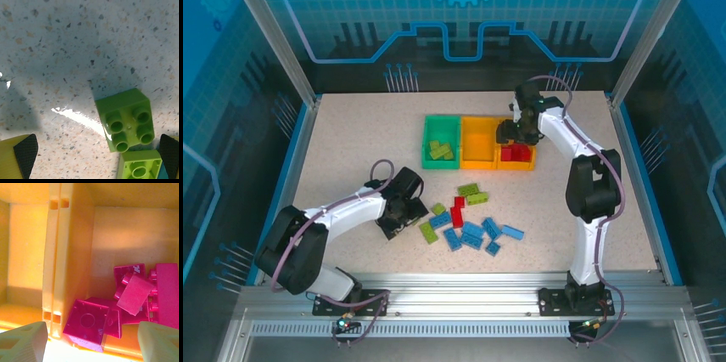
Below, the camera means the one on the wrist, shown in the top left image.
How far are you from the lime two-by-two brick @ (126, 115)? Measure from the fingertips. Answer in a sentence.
Measured at the fingertips, my distance to the lime two-by-two brick @ (126, 115) is 1.0in.
